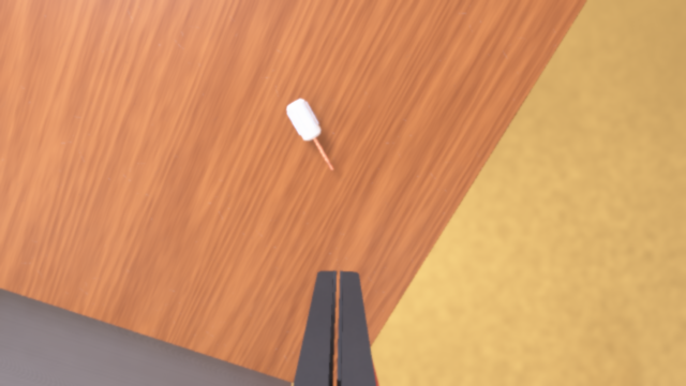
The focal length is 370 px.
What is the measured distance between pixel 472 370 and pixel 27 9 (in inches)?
67.60

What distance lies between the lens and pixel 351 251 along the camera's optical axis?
0.46 meters

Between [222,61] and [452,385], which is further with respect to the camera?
[452,385]

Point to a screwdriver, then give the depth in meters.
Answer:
(306,123), 0.383 meters

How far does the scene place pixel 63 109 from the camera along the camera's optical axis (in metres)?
0.38

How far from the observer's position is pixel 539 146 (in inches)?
49.85

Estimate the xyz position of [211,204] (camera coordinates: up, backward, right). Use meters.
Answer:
(-0.013, -0.421, -0.150)

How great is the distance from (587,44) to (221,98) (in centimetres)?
126.5

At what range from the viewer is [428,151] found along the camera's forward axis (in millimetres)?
430

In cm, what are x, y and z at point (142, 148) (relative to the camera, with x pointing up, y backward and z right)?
(4.8, -39.4, -21.5)

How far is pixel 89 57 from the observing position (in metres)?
0.36

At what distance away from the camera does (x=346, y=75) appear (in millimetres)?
394

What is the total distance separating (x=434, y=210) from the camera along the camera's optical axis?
1.489 feet

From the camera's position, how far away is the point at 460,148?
0.43 m

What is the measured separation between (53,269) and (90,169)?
13.2 centimetres

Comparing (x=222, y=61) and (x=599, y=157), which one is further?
(x=599, y=157)

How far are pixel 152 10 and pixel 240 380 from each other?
0.65 meters

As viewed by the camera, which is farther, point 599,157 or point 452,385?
point 452,385
